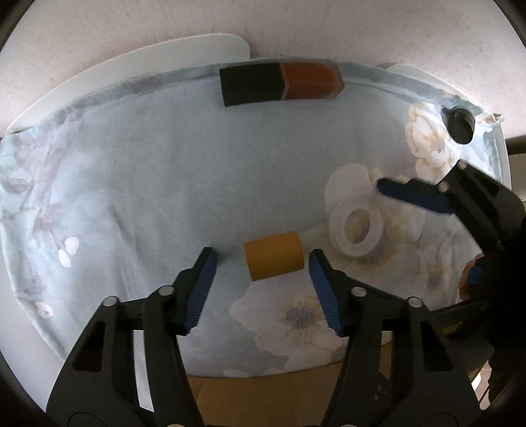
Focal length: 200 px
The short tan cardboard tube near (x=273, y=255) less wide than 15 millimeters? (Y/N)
N
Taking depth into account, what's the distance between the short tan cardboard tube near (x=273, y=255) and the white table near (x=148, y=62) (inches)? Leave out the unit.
6.2
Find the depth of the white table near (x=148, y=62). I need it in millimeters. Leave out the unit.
99
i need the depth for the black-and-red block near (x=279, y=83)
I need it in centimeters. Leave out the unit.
10.5
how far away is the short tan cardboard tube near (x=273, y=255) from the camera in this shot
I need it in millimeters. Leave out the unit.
103
